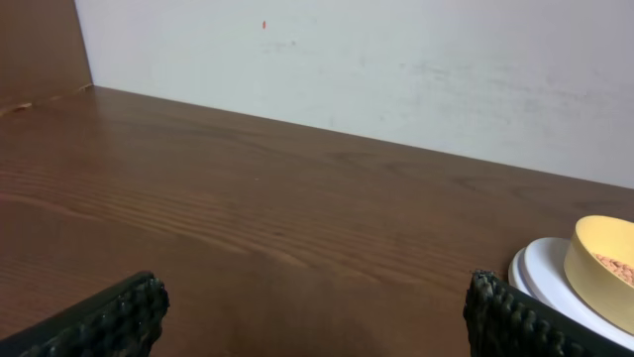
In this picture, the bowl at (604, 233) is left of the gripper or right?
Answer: Right.
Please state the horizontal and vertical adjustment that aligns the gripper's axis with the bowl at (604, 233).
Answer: 28.5 cm right and 11.6 cm down.
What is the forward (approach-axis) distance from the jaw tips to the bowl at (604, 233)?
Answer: 19.1 cm.
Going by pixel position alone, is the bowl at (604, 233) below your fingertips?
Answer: No.
